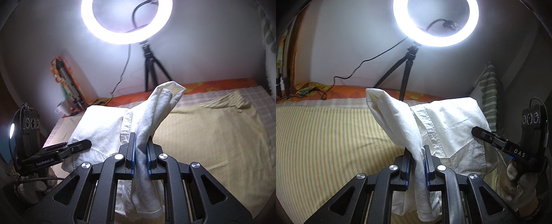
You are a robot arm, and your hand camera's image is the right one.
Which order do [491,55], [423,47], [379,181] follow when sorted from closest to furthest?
[379,181] < [423,47] < [491,55]

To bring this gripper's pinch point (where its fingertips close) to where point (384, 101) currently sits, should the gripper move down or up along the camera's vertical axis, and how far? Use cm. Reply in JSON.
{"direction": "up", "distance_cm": 5.5}

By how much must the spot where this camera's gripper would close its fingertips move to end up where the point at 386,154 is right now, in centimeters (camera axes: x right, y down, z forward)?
(-6.1, 4.0, 8.1)

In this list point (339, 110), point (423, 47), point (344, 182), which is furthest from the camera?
point (423, 47)

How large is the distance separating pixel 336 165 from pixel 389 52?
1.093ft

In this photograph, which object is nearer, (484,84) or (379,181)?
(379,181)

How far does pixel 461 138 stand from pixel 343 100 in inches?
12.20

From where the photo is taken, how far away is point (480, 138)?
0.530 feet

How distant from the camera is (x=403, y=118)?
0.363ft

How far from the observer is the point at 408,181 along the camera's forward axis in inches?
2.73

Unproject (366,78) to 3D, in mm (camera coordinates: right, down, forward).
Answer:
(-171, -141, 321)

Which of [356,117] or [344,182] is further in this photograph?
[356,117]

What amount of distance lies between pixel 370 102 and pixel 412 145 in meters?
0.074

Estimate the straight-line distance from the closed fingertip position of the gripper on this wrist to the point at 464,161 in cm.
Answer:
9.8

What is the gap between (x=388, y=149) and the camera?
0.223m

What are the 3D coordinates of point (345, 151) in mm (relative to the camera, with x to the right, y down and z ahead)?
(-137, 63, 169)

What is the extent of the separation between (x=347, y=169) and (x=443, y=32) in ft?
1.402

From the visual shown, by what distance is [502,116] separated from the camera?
886 millimetres

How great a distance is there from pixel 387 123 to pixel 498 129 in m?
1.167

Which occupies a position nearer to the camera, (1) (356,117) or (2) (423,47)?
(1) (356,117)

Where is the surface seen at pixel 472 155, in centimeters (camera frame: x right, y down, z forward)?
(10.3, 6.5, 16.3)

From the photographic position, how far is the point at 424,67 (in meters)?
0.402

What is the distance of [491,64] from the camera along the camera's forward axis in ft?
1.729

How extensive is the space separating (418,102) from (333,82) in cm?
33.2

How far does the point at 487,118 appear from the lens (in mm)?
592

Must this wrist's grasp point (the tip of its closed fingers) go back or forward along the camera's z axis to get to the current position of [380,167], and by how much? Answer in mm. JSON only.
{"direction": "forward", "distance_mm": 55}

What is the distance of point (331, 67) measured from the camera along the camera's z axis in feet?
0.727
